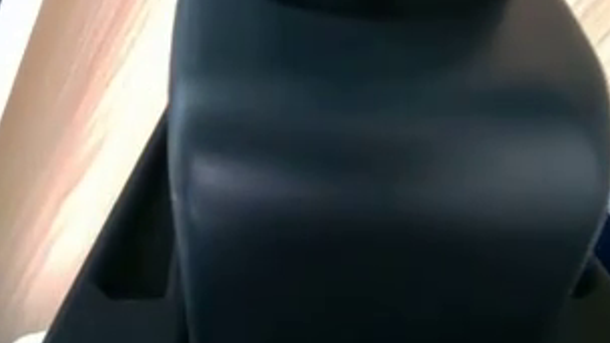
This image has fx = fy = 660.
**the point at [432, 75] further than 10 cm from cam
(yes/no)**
No

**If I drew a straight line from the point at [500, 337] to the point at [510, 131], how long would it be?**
Approximately 2.3 cm

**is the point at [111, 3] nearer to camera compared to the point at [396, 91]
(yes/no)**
No

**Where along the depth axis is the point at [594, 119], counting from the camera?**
Approximately 5.7 cm

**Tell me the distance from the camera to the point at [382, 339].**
Approximately 6.7 cm

